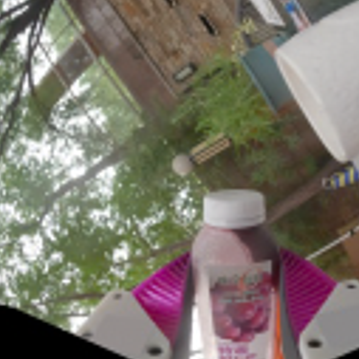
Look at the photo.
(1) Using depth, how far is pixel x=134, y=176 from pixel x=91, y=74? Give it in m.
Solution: 1.57 meters
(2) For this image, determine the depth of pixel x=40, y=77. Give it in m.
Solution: 3.32 meters
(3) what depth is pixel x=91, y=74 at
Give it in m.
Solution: 3.15 meters
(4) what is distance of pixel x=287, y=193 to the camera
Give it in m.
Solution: 2.98 meters
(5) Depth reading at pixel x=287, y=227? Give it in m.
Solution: 3.14 meters
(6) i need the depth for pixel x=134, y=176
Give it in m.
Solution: 3.39 meters
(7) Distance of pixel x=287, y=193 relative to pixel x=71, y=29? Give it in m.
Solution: 3.87 meters
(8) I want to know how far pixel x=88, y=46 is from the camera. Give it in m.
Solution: 2.96 meters
